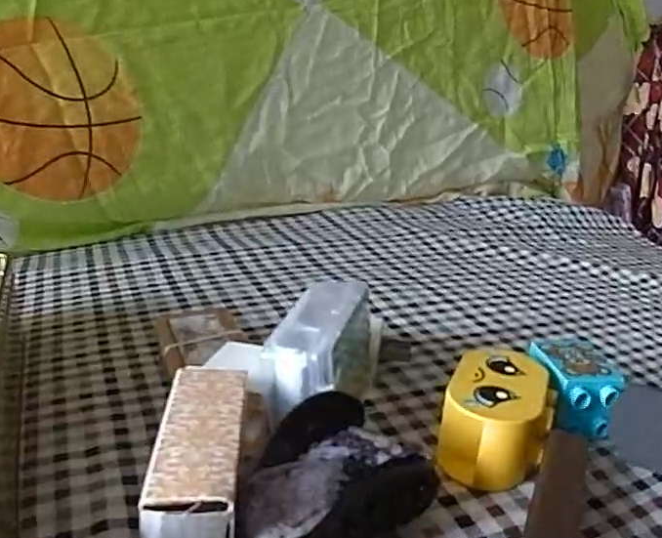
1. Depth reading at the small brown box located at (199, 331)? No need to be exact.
~12 inches.
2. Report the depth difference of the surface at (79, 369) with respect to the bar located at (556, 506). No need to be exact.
~5 inches.
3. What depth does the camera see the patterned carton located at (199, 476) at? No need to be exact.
~6 inches.
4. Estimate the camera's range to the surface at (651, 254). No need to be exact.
~22 inches.
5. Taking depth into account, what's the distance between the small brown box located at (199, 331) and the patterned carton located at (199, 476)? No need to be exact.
~6 inches.
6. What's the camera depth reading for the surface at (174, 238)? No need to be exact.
~20 inches.
